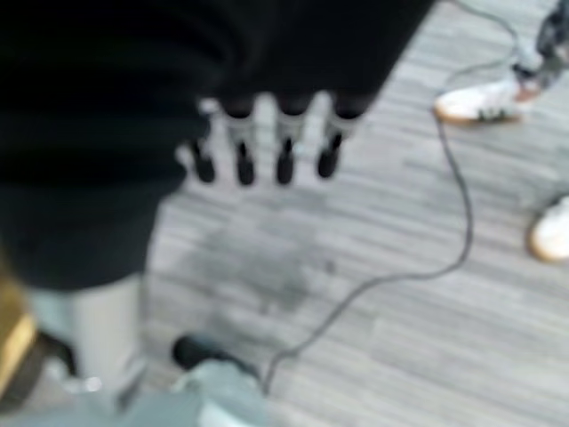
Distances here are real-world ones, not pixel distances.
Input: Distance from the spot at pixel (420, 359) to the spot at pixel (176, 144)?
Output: 24.5 inches
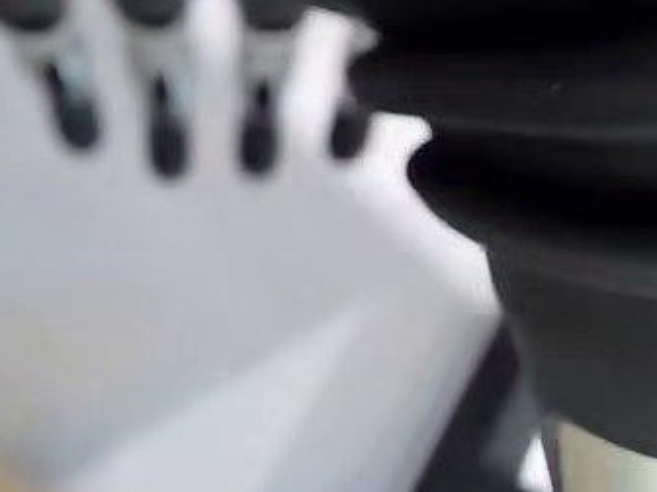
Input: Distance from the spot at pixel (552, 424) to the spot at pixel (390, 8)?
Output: 2.9 inches
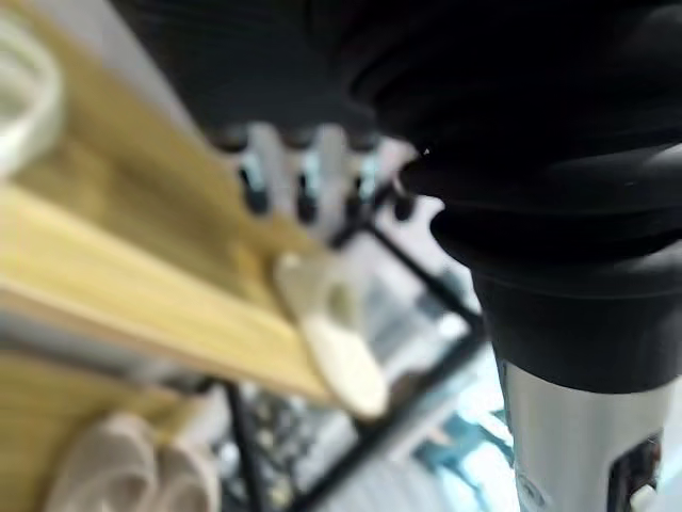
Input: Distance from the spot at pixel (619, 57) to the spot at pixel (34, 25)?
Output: 12.5 inches
